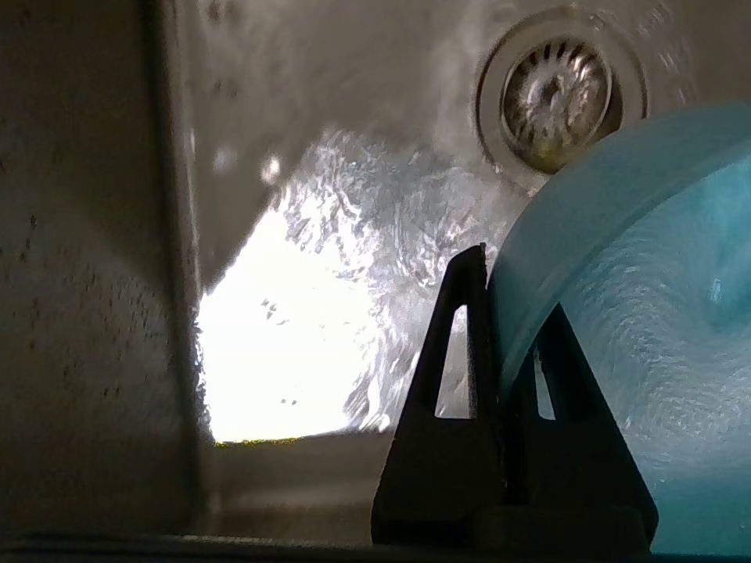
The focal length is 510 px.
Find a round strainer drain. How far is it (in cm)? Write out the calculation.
Position in the image: (561, 92)
Endpoints: (480, 138), (622, 41)
Span in pixels = √((622 − 480)² + (138 − 41)²) = 172 px
Physical span ≈ 10.7 cm
Distance from the camera = focal length × physical span / span in pixels = 510 × 10.7 / 172 = 31.7 cm
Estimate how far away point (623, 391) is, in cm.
15.5
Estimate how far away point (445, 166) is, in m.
0.32
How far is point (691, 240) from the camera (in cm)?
14.0
